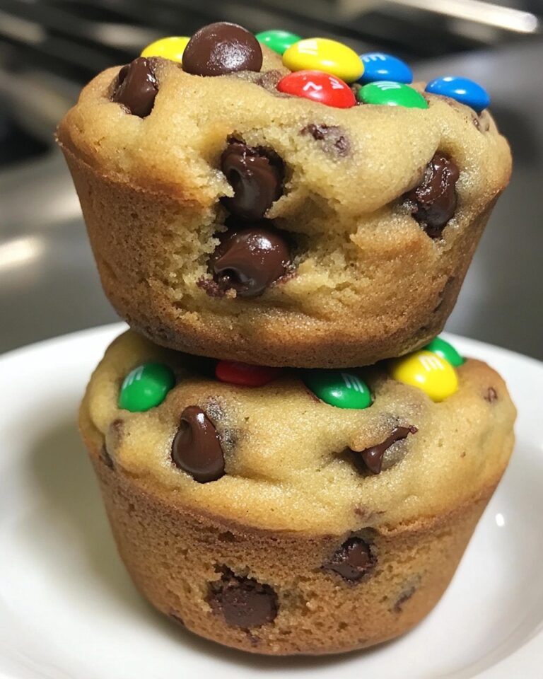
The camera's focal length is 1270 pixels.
Width of the bottom muffin at (x=292, y=491) please. Roughly is fine.
=> My estimate is 6 cm.
Width of the chocolate chip muffin at (x=277, y=201) please. Roughly is fine.
=> My estimate is 6 cm.
The bottom muffin at (x=292, y=491) to the yellow candy at (x=324, y=58), how far? Roughly is fine.
=> approx 7 cm
What's the camera's distance to the red candy at (x=318, y=88)? Roughly is fine.
=> Maybe 20 cm.
